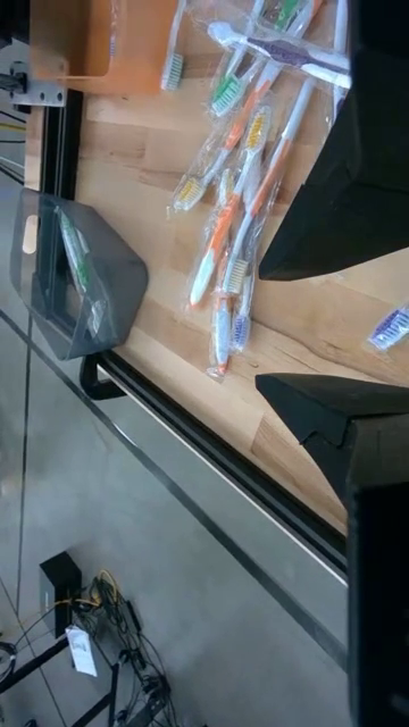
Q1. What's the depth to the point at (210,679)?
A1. Approximately 1.9 m.

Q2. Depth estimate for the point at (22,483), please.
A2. Approximately 3.5 m.

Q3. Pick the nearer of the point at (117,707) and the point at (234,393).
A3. The point at (234,393).

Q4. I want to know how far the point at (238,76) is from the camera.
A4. Approximately 0.3 m.

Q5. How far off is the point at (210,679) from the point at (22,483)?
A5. Approximately 2.5 m.

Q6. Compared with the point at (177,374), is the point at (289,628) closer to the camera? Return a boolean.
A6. False

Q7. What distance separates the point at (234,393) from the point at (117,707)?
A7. Approximately 3.4 m.

